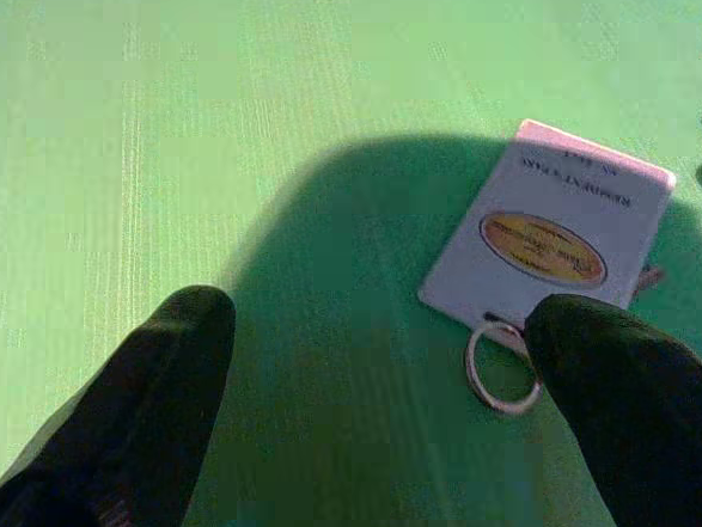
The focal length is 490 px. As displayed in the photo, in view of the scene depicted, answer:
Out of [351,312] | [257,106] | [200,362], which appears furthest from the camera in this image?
[257,106]

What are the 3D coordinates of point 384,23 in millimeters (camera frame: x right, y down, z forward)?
(13, -95, 192)

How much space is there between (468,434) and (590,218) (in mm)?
76

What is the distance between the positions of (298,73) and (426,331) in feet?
0.36

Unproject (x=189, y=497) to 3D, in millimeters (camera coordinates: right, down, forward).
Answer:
(-25, 37, 76)

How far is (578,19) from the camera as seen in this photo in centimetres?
19.4

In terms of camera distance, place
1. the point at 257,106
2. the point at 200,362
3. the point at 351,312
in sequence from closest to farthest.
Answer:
the point at 200,362 < the point at 351,312 < the point at 257,106

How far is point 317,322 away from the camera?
5.06 inches

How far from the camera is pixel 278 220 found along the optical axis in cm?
14.6

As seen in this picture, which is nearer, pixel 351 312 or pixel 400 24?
pixel 351 312

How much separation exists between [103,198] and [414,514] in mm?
126

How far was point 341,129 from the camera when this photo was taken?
16.5cm

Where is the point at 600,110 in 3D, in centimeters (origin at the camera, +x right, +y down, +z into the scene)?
(8.8, -5.4, 17.1)

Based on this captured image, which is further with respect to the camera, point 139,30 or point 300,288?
point 139,30

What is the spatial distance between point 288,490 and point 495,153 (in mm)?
119

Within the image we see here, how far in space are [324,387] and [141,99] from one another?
0.407 ft

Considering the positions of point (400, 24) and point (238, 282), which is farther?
point (400, 24)

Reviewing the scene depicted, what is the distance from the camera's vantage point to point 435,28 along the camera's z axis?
191mm

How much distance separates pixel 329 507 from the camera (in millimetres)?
102

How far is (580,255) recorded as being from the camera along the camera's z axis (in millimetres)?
137

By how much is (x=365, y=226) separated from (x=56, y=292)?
0.09m

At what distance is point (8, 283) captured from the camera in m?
0.14

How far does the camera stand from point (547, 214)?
14.5 cm
